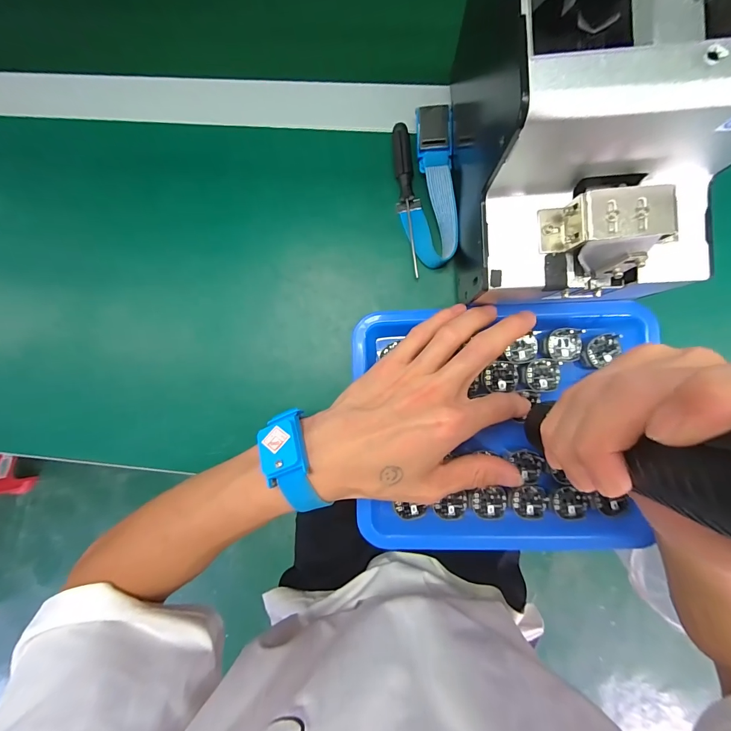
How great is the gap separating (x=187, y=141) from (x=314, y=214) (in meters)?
0.126

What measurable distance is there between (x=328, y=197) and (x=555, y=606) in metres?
1.368

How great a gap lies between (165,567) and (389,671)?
0.587 ft

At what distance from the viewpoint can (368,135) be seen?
0.937 ft

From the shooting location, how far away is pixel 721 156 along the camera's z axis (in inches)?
7.35

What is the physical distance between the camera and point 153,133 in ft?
1.005

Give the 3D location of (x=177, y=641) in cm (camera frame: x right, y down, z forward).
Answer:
(-13.3, 19.5, 24.9)

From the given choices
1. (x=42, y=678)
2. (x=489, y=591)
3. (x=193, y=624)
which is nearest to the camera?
(x=42, y=678)

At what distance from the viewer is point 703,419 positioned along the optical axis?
99 millimetres

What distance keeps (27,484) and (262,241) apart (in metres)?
1.485

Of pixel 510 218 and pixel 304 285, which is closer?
pixel 510 218

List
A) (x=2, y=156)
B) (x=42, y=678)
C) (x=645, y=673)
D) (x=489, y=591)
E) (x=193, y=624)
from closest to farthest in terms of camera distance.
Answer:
(x=42, y=678) < (x=193, y=624) < (x=2, y=156) < (x=489, y=591) < (x=645, y=673)

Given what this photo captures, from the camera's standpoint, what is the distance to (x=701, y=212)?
0.195 m

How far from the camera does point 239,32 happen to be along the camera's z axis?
0.368 meters

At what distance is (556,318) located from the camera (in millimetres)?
258

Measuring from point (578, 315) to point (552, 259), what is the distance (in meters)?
0.079

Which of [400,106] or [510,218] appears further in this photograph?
[400,106]

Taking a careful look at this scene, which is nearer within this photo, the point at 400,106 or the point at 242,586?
the point at 400,106

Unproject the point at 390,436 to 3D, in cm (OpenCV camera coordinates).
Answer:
(1.5, 4.2, 21.0)

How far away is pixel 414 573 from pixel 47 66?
0.630m

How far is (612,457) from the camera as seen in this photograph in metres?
0.131

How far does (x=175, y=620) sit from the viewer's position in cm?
25.8

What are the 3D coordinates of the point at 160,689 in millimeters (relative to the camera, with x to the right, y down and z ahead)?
(-124, 196, 213)
